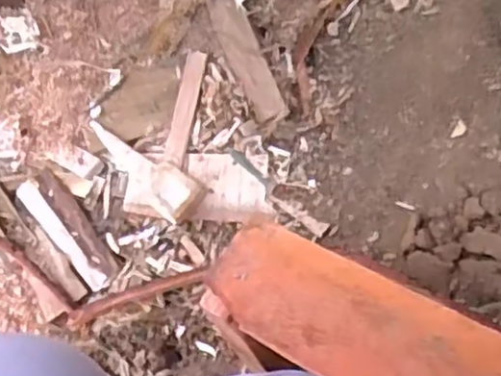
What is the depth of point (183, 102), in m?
0.823
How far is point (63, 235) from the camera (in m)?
0.818
